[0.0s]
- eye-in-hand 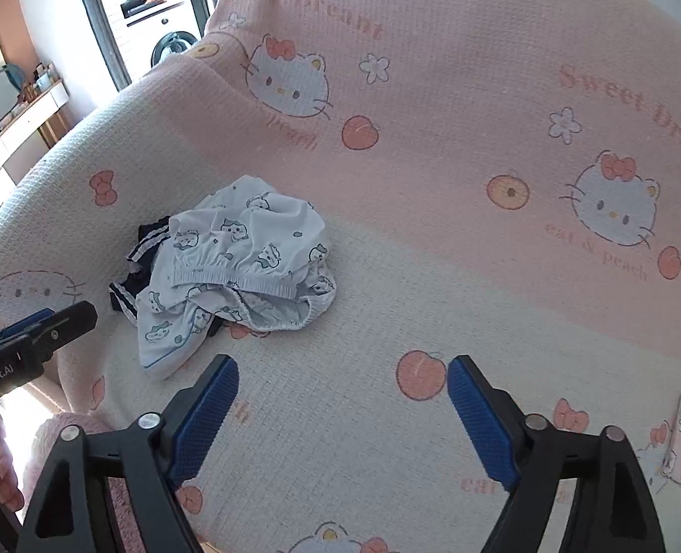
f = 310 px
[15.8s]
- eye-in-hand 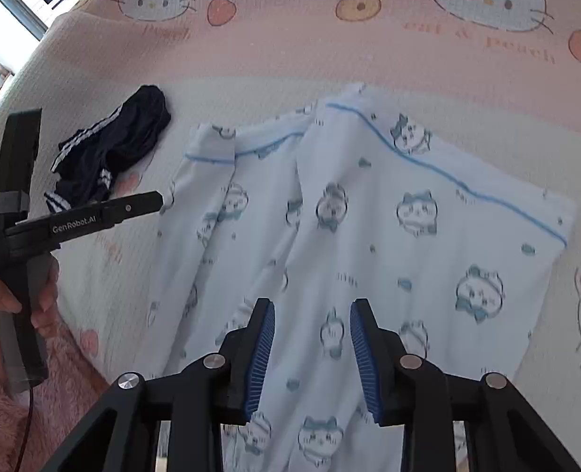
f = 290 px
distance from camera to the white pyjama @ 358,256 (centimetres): 22.5
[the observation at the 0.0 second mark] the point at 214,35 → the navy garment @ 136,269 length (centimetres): 39.7
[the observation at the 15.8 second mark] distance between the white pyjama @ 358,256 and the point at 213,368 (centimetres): 16.7
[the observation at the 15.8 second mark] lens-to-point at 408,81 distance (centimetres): 28.6
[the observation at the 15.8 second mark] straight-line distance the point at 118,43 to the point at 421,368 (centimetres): 63.7
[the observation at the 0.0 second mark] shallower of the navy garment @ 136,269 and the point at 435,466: point at 435,466
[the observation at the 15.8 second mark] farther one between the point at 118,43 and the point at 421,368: point at 118,43
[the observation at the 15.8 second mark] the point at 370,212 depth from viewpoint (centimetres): 23.6
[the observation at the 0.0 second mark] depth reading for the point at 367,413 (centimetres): 28.6
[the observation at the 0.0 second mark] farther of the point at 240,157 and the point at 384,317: point at 240,157
